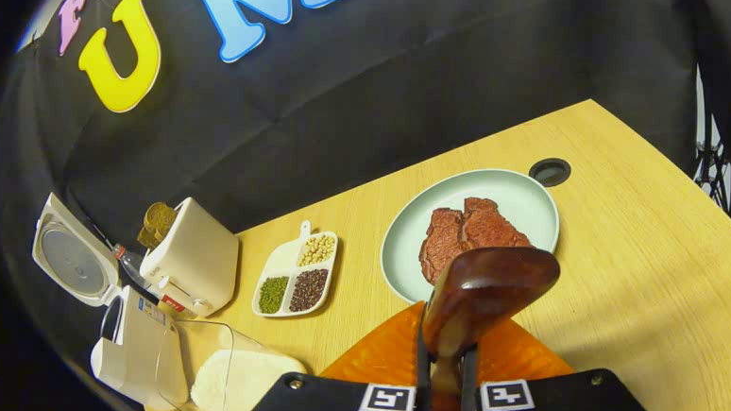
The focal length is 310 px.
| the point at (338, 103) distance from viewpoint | 551 millimetres |
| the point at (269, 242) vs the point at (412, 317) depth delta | 455 millimetres |
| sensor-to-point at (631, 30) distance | 286 millimetres |
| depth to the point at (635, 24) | 273 millimetres |
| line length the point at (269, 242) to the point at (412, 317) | 503 millimetres |
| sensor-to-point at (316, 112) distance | 568 millimetres |
